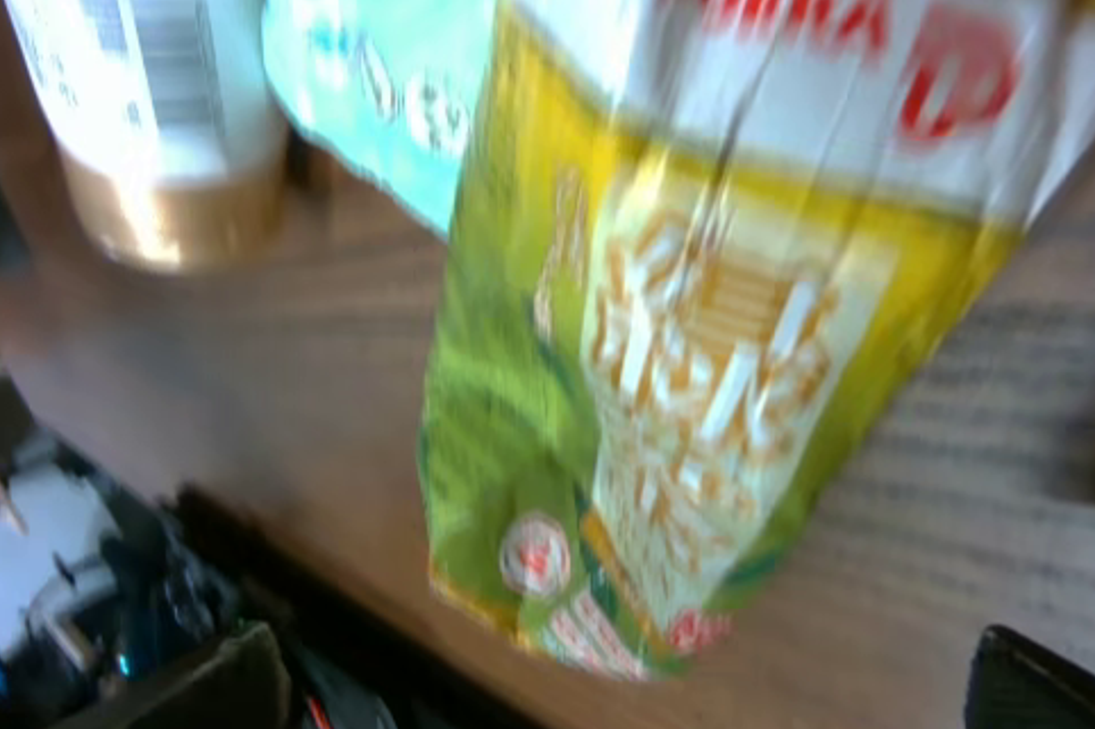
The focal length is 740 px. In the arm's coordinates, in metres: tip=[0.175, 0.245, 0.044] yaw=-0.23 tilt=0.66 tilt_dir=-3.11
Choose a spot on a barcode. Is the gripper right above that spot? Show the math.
Barcode: pixel (171, 26)
Where the gripper would land: (666, 615)
Error right in the picture: about -0.124 m
Error up in the picture: about 0.063 m
Picture right, in the arm's axes = (cos(yaw), sin(yaw)) = (cos(-0.23), sin(-0.23)) = (0.974, -0.228)
Picture up, in the arm's axes = (-sin(yaw), cos(yaw)) = (0.228, 0.974)
Move = error right * picture right + error up * picture up = -0.124 * (0.974, -0.228) + 0.063 * (0.228, 0.974) = (-0.106, 0.090) m
New position = tip + move = (0.175, 0.245) + (-0.106, 0.090) = (0.069, 0.335) m
Length of the move = sqrt((-0.106)^2 + 0.090^2) = 0.139 m
Lined up (within 0.02 m)? 0.139 >= 0.02, so no
